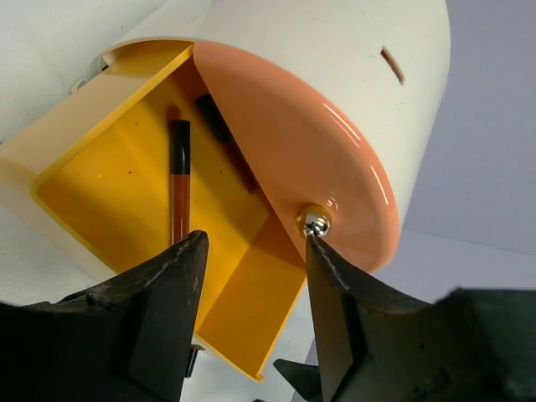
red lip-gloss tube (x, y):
x=179, y=197
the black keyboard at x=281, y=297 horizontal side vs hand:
not in this picture
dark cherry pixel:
not found
